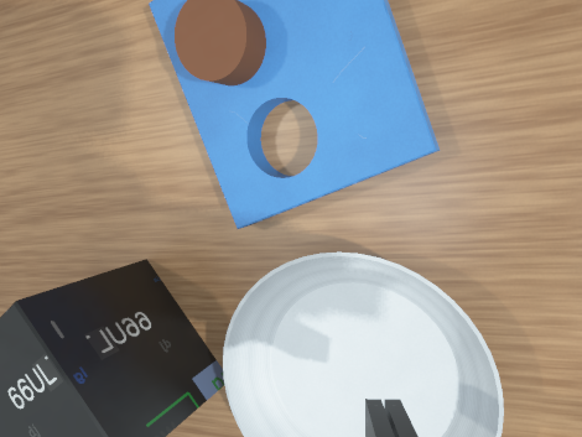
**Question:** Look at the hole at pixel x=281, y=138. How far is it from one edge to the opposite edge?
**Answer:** 27 millimeters

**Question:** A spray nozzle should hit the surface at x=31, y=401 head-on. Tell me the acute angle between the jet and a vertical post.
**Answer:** 0°

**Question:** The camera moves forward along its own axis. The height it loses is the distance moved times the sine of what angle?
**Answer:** 64°

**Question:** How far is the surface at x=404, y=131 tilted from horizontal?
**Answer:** 0°

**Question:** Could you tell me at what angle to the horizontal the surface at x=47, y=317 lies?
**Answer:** 90°

